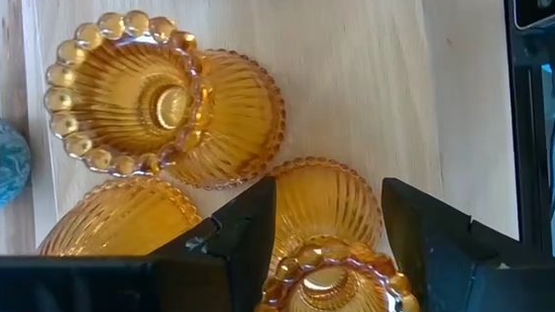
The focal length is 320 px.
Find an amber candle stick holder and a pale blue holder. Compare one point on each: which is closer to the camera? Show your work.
Amber candle stick holder: pixel (159, 104), depth ≈ 8.1 cm
Pale blue holder: pixel (5, 146), depth ≈ 18.0 cm
Compare the depths: 8.1 < 18.0
Closer: amber candle stick holder
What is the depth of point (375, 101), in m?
0.17
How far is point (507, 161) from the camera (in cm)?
21.7
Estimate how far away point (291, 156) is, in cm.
16.7
